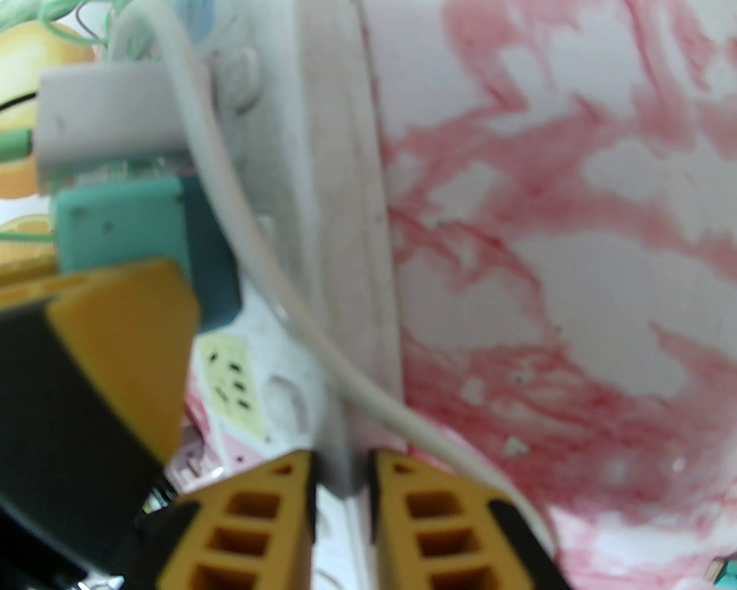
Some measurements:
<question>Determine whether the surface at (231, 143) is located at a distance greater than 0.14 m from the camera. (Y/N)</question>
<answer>N</answer>
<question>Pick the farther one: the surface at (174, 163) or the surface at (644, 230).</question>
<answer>It's the surface at (174, 163).</answer>
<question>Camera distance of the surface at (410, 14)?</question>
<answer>Estimated at 0.08 m.</answer>
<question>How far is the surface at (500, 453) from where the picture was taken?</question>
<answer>Estimated at 0.09 m.</answer>
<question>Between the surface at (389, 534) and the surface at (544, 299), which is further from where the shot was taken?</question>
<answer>The surface at (544, 299) is further.</answer>
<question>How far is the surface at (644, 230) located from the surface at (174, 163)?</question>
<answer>0.12 m</answer>
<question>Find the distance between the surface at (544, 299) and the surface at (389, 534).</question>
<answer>approx 0.06 m</answer>
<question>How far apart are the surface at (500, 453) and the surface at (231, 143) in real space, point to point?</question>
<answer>About 0.11 m apart.</answer>
